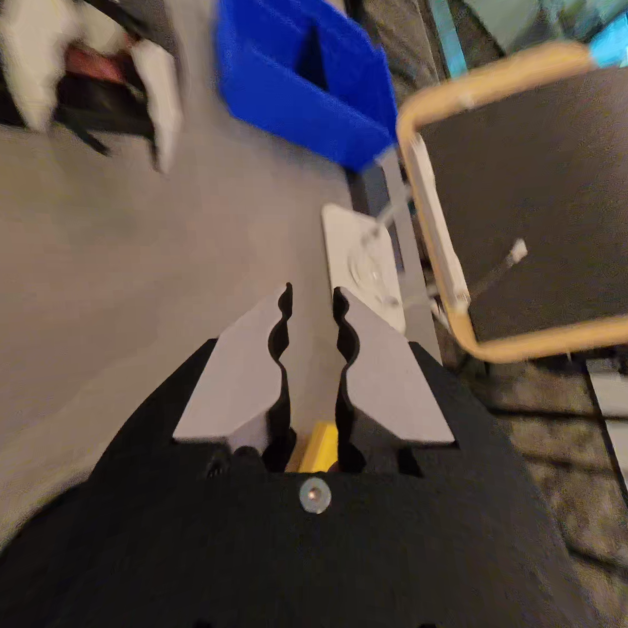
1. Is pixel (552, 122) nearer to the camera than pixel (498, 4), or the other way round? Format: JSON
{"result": "pixel (552, 122)"}
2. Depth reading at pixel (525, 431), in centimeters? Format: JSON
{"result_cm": 218.8}
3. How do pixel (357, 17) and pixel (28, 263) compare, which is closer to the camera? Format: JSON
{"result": "pixel (28, 263)"}
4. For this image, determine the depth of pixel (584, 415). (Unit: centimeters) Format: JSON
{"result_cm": 137.5}
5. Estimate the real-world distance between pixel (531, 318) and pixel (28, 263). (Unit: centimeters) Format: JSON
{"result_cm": 51.1}
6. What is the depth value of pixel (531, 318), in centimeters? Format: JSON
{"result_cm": 29.7}
